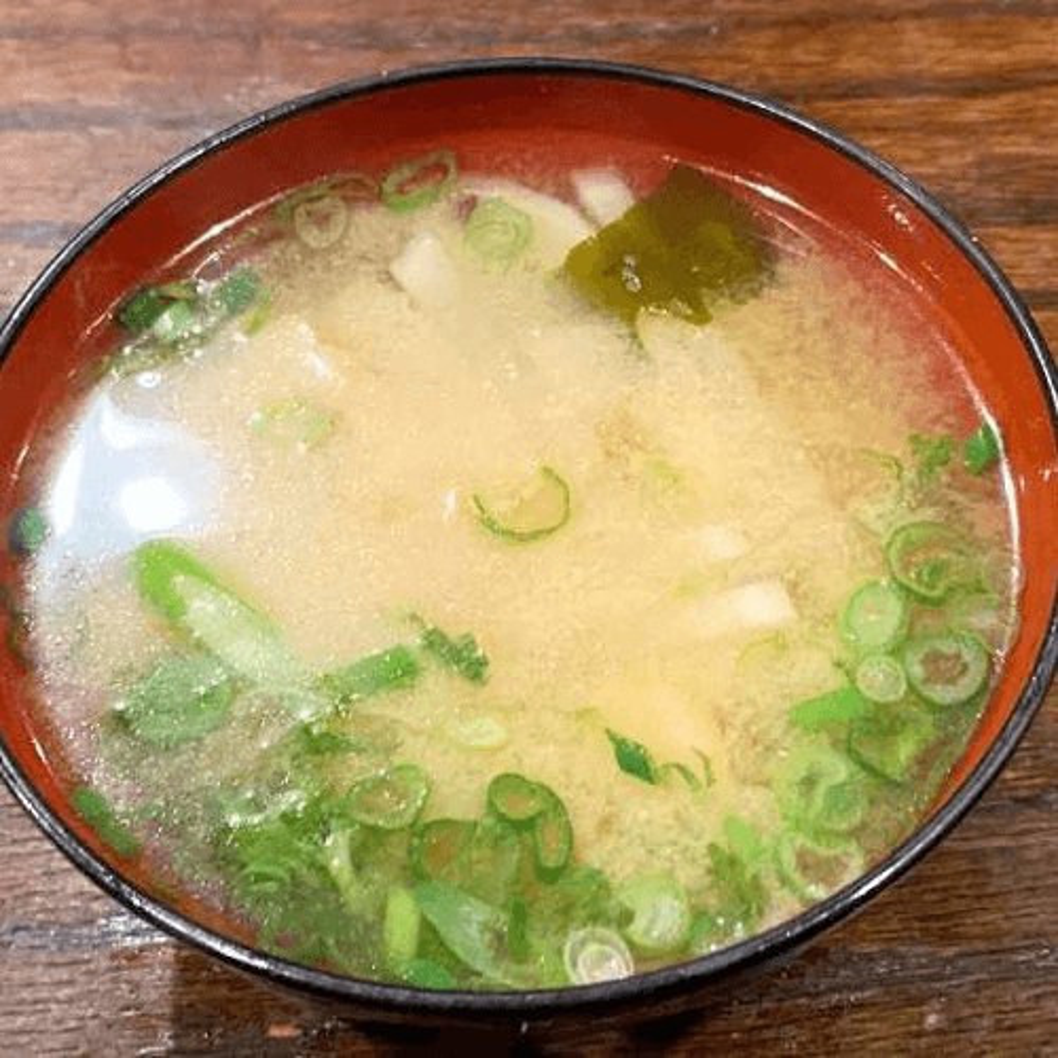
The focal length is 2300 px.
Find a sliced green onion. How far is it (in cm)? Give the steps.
Location: (214, 614)
Endpoints: (136, 549), (305, 684)
Span in pixels = √((305 − 136)² + (684 − 549)²) = 216 px
Physical span ≈ 2.1 cm
Depth = focal length × physical span ÷ span in pixels = 2300 × 2.1 ÷ 216 = 22.4 cm
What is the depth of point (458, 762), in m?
0.215
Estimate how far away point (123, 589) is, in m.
0.227
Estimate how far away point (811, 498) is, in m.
0.229
